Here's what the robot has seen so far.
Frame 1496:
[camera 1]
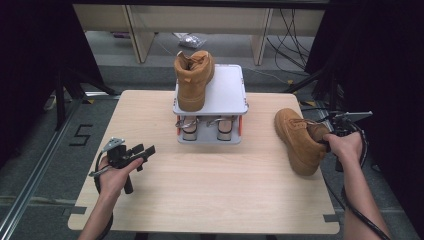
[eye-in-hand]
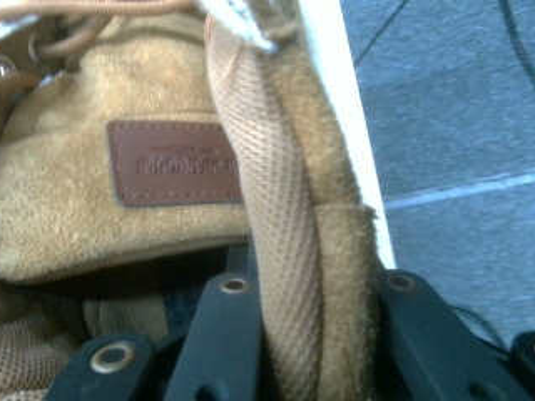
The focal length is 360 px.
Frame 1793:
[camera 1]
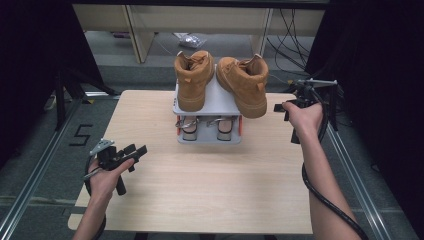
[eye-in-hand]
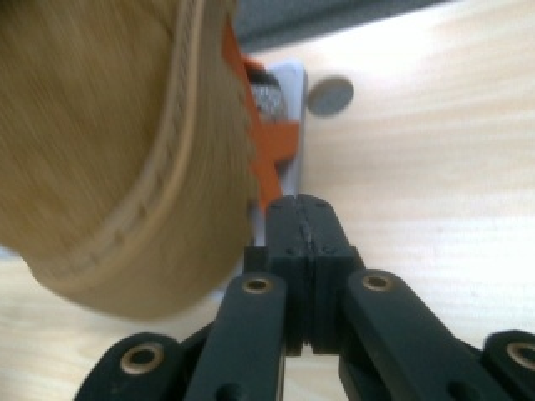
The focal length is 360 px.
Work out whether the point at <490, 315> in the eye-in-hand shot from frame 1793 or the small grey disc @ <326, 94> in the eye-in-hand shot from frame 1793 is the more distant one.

The small grey disc @ <326, 94> in the eye-in-hand shot from frame 1793, by depth.

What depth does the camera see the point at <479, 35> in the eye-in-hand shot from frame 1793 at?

About 31.7 centimeters from the camera.

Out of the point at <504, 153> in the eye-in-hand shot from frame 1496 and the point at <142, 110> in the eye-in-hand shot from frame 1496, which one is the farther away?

The point at <504, 153> in the eye-in-hand shot from frame 1496.

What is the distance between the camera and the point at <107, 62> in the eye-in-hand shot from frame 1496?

Looks like 10.4 centimeters.

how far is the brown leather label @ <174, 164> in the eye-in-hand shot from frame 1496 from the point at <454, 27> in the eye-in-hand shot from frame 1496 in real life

95.2 centimeters or so.

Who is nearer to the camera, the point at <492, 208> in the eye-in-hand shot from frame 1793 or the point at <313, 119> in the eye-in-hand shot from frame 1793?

It looks like the point at <492, 208> in the eye-in-hand shot from frame 1793 is nearer.

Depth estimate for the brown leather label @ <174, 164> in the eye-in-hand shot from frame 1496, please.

I'd estimate 9.6 centimeters.

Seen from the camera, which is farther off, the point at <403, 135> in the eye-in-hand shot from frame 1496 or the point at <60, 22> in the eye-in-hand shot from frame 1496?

The farther one is the point at <403, 135> in the eye-in-hand shot from frame 1496.

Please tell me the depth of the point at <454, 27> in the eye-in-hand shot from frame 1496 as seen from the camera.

That's 83.7 centimeters.

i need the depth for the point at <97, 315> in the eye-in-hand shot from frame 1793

It's 40.0 centimeters away.

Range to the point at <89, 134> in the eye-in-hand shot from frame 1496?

That's 9.3 centimeters.

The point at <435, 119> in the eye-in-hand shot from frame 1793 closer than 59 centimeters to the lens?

yes

